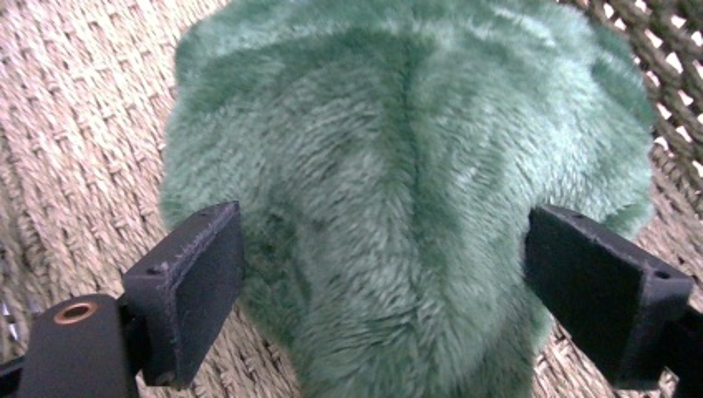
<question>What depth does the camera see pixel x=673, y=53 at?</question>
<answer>~13.0 centimetres.</answer>
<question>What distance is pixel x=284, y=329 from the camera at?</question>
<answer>~8.4 centimetres.</answer>
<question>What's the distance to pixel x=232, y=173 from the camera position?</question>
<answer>~8.2 centimetres.</answer>
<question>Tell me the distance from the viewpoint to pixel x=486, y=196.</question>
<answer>~8.1 centimetres.</answer>
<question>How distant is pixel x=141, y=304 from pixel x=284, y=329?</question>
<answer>~3.3 centimetres.</answer>
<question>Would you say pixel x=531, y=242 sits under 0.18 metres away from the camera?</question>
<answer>Yep.</answer>
